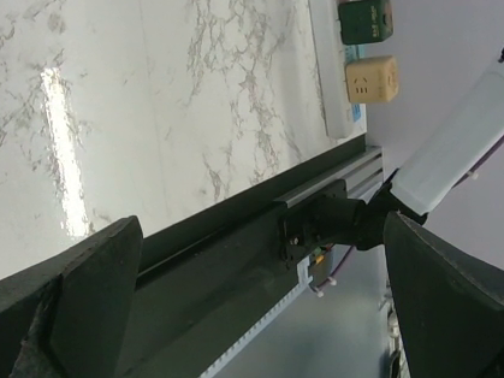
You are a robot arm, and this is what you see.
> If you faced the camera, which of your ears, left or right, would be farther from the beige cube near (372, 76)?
right
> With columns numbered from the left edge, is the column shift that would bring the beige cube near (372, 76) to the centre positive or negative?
negative
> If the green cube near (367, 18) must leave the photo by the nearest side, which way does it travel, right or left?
right
